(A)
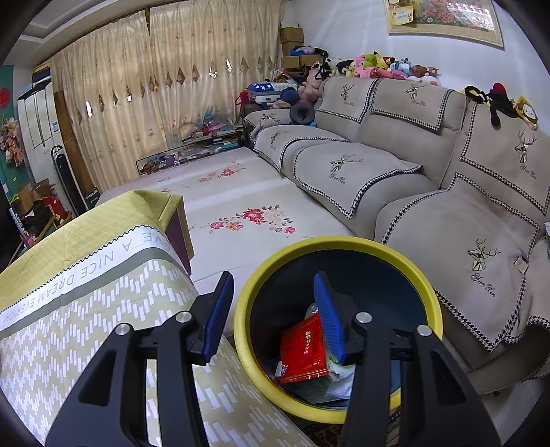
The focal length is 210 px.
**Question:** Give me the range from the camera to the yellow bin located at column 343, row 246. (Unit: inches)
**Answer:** 11.2 in

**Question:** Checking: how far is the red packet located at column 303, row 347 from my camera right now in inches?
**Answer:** 10.4 in

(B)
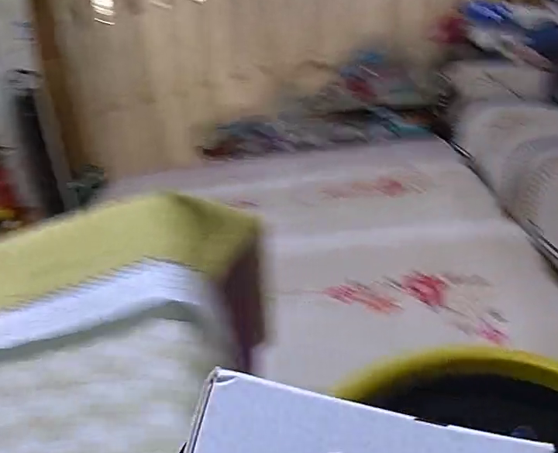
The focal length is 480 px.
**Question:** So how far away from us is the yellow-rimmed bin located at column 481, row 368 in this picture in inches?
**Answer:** 11.4 in

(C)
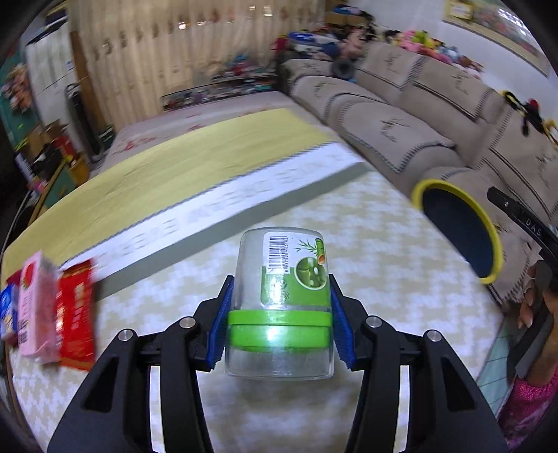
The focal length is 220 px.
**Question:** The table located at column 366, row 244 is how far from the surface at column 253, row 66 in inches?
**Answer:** 107.9 in

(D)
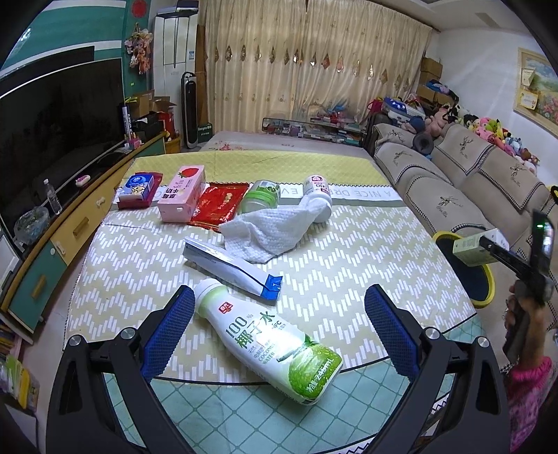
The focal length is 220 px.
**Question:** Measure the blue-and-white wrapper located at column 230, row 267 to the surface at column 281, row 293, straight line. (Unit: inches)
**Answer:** 2.6 in

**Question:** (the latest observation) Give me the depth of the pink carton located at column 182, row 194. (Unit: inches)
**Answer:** 12.3 in

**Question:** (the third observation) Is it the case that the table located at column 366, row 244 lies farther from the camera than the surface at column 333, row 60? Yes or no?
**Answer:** no

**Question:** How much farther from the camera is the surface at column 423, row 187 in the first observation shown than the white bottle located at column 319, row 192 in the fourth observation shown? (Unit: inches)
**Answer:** 20.3 in

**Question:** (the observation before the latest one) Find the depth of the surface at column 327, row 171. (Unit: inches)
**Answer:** 10.2 in

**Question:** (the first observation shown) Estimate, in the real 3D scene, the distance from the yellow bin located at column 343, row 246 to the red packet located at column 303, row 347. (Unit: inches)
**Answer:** 6.2 in

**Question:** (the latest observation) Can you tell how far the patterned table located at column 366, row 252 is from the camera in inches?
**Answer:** 12.2 in

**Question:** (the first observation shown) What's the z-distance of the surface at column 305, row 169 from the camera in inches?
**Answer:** 47.3 in

